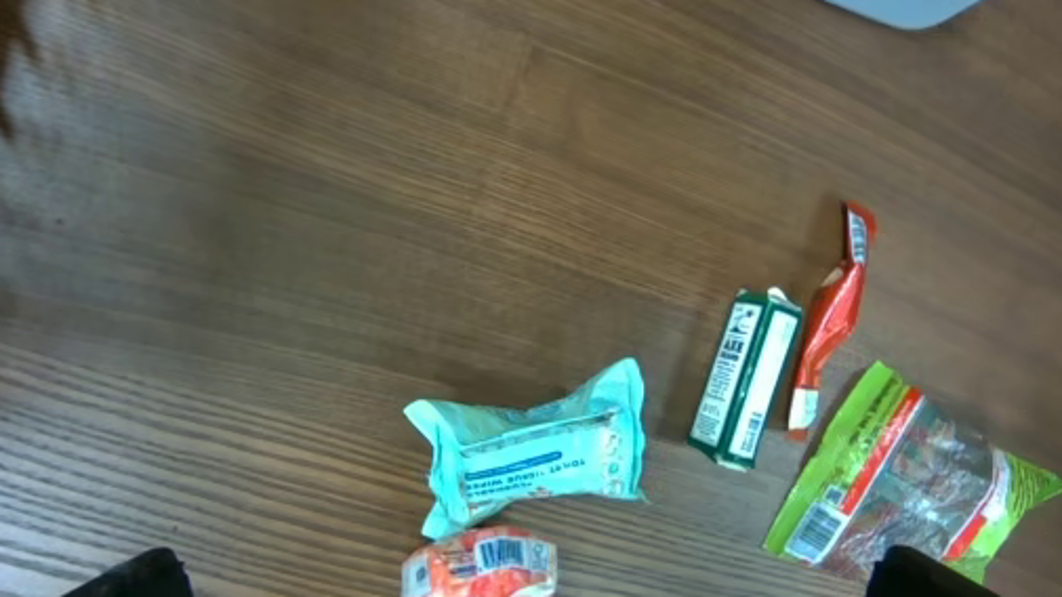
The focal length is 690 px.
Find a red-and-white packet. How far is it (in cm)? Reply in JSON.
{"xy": [833, 318], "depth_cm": 39.9}
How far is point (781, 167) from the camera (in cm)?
40.3
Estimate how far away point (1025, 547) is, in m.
0.498
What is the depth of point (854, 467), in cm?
41.5
